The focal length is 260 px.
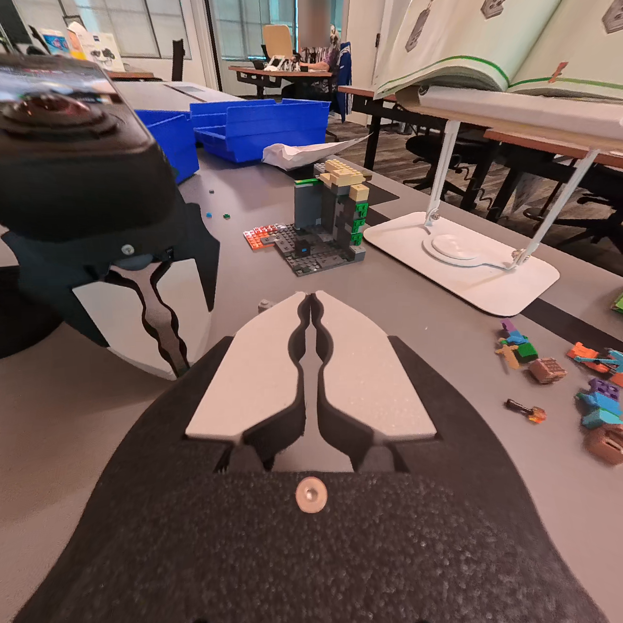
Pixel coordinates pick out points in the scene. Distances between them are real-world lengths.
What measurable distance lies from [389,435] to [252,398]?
0.121ft

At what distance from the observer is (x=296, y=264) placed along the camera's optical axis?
1.073 ft

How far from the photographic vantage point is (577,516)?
6.17 inches

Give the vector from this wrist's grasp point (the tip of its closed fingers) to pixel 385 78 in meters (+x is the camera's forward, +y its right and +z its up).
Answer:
(0.174, 0.090, 0.275)

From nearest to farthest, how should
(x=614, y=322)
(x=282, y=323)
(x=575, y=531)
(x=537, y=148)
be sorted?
(x=282, y=323)
(x=575, y=531)
(x=614, y=322)
(x=537, y=148)

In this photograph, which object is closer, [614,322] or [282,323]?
[282,323]

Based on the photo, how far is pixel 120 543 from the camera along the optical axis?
43mm

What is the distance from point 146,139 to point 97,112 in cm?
1.4

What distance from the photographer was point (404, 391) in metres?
0.075

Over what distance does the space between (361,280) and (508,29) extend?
0.247m

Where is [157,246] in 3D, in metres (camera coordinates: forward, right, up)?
(0.150, -0.089, 0.037)

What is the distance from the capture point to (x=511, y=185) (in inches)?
61.35

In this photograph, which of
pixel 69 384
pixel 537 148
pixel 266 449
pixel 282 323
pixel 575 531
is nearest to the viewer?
pixel 266 449

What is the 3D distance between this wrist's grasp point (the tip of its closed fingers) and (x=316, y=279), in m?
0.177

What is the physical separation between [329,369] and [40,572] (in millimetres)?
190

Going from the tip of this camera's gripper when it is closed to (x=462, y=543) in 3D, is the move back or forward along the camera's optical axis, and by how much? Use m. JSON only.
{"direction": "back", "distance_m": 0.101}

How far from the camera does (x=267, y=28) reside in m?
2.562

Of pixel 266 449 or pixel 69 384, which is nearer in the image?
pixel 266 449

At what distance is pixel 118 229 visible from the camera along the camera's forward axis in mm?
77

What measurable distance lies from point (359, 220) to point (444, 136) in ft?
0.503

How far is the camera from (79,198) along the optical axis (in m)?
0.065

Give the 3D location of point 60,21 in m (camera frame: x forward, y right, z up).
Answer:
(4.297, -4.132, 4.772)

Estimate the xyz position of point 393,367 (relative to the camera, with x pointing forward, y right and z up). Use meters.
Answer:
(0.083, 0.026, -0.018)

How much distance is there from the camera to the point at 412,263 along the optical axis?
1.116ft

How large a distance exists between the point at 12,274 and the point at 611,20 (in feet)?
1.828

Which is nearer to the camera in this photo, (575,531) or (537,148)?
(575,531)

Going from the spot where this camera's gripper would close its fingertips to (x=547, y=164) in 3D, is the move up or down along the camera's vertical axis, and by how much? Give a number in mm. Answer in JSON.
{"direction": "up", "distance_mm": 677}
